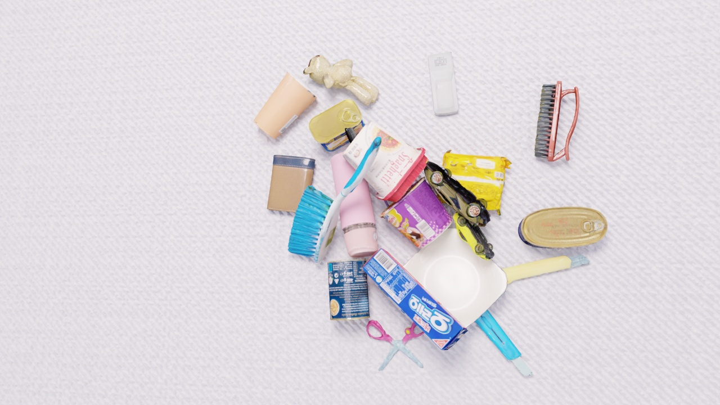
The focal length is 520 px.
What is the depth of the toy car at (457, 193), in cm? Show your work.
Edges: (424, 168), (488, 222)
Physical size across the view ≈ 15.1 cm
Size in the image = √((488 - 424)² + (222 - 168)²) = 84 px
Distance = focal length × physical size / size in the image = 520 × 15.1 / 84 = 93.5 cm
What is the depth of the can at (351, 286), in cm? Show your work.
Edges: (347, 260), (350, 320)
Physical size across the view ≈ 11.2 cm
Size in the image = √((350 - 347)² + (320 - 260)²) = 60 px
Distance = focal length × physical size / size in the image = 520 × 11.2 / 60 = 97.1 cm
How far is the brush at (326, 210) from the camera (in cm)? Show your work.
Edges: (378, 136), (313, 260)
Physical size across the view ≈ 25.1 cm
Size in the image = √((378 - 313)² + (260 - 136)²) = 140 px
Distance = focal length × physical size / size in the image = 520 × 25.1 / 140 = 93.2 cm
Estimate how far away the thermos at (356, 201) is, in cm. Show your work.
Edges: (342, 153), (360, 258)
Physical size across the view ≈ 20.4 cm
Size in the image = √((360 - 342)² + (258 - 153)²) = 107 px
Distance = focal length × physical size / size in the image = 520 × 20.4 / 107 = 99.1 cm
